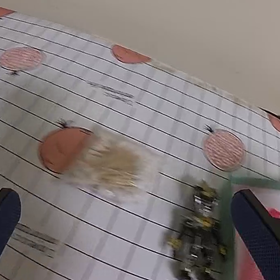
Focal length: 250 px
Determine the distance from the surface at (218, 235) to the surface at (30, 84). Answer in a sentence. The vector from the surface at (218, 235) to the surface at (30, 84) has a length of 296 mm.
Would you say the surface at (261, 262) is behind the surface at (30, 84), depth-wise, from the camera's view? no
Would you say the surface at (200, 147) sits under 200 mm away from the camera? no
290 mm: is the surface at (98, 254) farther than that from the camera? no
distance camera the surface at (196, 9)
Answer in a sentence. The surface at (196, 9) has a depth from the camera of 360 mm.
